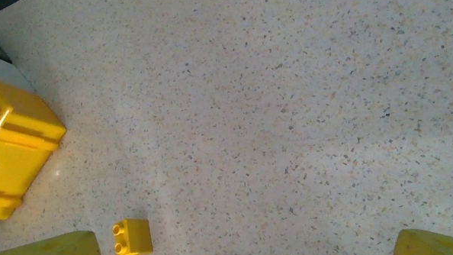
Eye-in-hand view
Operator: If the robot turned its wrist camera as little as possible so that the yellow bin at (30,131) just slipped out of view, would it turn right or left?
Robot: Right
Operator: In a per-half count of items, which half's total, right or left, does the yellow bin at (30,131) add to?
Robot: Left
